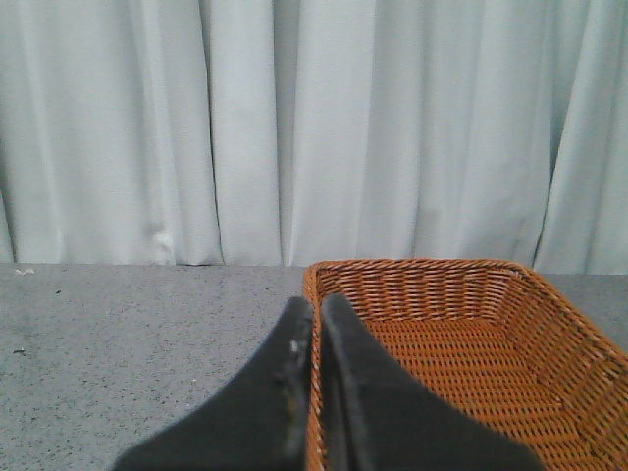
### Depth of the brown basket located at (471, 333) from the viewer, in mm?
496

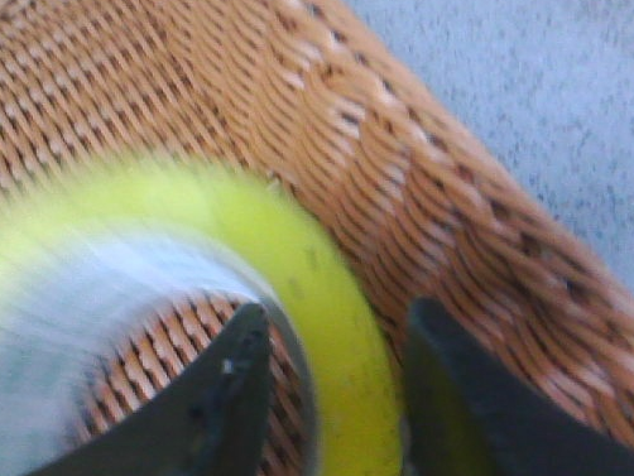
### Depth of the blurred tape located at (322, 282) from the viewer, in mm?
131

